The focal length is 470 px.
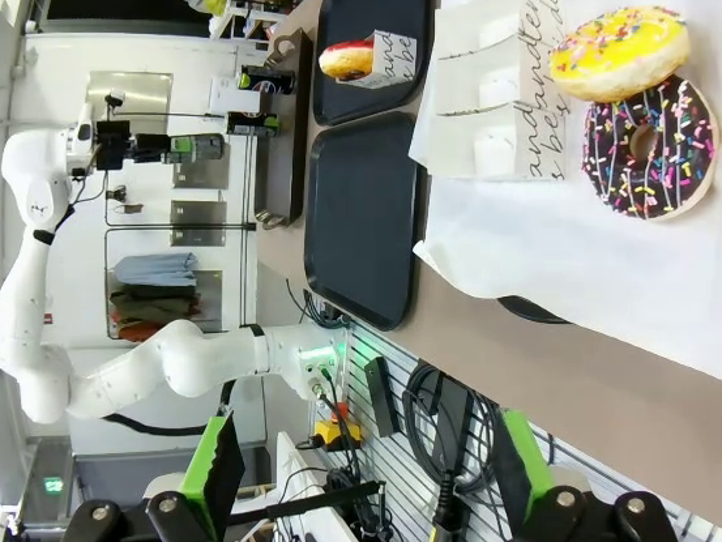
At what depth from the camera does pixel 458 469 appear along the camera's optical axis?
0.669m

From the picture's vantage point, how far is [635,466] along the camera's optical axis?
0.273m

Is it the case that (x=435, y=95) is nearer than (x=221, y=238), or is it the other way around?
(x=435, y=95)

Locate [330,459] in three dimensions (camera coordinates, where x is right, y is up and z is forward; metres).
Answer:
(-0.073, -0.463, 1.101)

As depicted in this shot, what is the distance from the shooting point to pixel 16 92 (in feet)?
10.590

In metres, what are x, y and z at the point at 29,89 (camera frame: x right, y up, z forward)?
(-2.958, 1.666, 3.279)

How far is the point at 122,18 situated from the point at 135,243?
6.899 ft

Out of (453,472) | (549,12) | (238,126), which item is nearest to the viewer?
(549,12)

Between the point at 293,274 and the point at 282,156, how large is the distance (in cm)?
26.0

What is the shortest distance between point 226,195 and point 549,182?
13.111ft

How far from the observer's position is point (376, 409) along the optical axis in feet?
2.930

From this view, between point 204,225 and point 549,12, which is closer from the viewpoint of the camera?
point 549,12

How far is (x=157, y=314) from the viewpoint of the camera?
3.903 metres

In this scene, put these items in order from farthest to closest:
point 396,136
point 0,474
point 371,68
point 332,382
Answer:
point 0,474
point 332,382
point 396,136
point 371,68

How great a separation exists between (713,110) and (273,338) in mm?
947

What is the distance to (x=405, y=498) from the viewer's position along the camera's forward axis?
0.820 metres

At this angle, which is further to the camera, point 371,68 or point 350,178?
point 350,178

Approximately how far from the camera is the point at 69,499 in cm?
329.0

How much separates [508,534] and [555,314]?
44.3cm

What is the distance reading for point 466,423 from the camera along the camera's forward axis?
0.656 metres

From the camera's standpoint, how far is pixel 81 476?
373.8cm

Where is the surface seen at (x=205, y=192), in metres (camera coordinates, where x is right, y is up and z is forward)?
(-1.367, 0.699, 3.986)

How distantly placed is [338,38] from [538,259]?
0.544 metres
